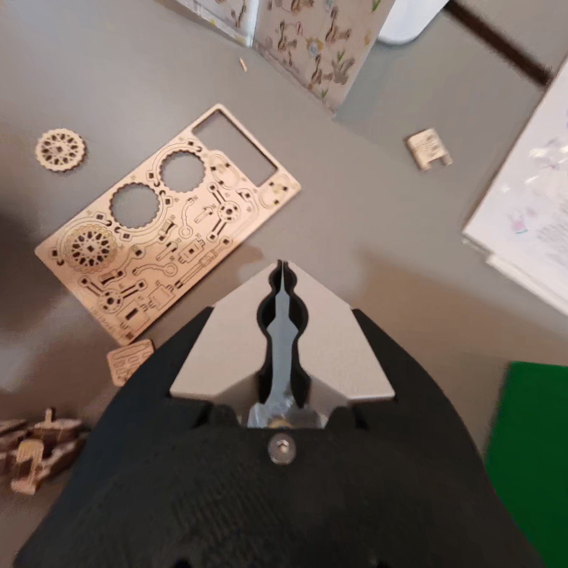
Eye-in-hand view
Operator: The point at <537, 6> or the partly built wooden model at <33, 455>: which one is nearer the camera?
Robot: the partly built wooden model at <33, 455>
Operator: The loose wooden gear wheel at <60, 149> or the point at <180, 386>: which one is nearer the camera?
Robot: the point at <180, 386>
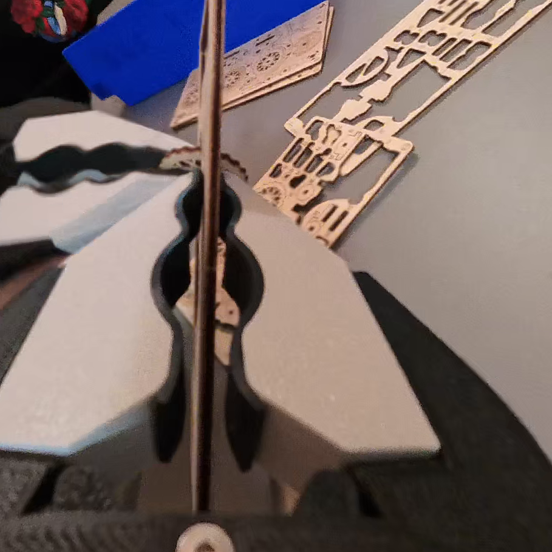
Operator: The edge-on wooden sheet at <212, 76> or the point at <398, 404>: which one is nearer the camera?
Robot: the point at <398, 404>
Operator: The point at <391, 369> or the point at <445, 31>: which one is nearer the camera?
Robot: the point at <391, 369>
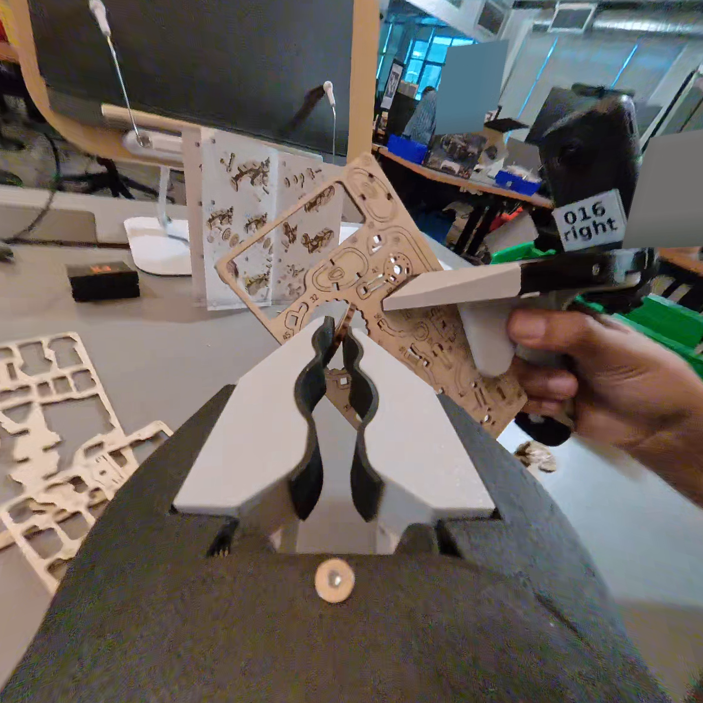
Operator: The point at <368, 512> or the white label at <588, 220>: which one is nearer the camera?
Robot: the point at <368, 512>
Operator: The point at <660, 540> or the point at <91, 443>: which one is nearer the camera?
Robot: the point at <91, 443>
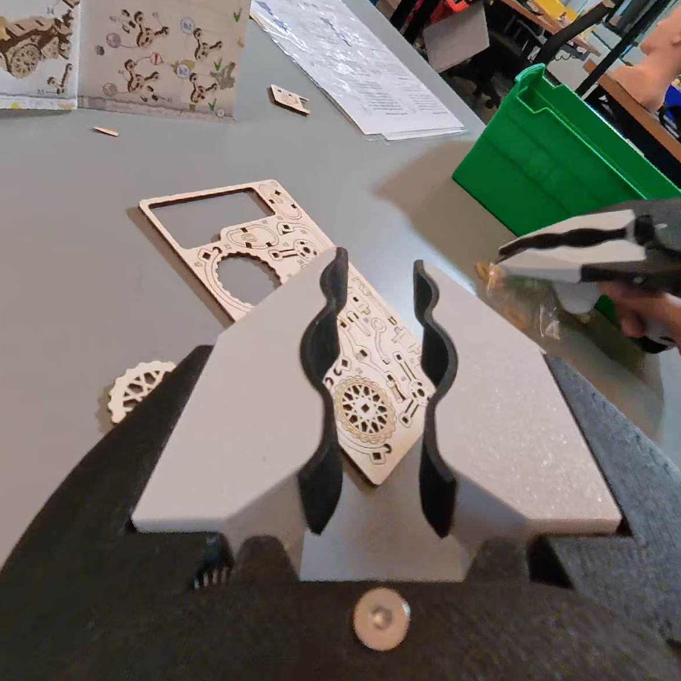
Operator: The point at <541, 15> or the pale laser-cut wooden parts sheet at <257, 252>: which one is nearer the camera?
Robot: the pale laser-cut wooden parts sheet at <257, 252>
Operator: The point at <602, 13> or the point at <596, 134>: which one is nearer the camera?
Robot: the point at <596, 134>
